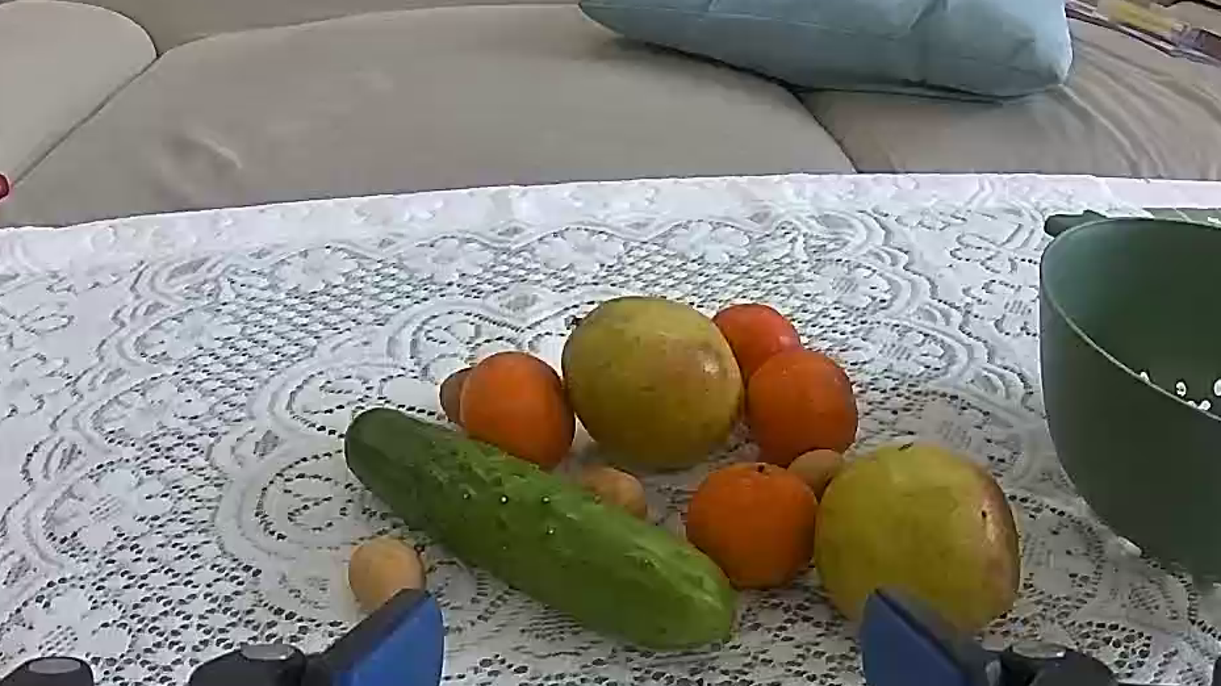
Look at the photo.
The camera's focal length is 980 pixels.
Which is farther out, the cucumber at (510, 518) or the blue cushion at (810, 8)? the blue cushion
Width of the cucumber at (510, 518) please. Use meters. approximately 0.04 meters
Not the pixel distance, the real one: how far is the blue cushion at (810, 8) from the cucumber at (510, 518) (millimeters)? approximately 667 millimeters
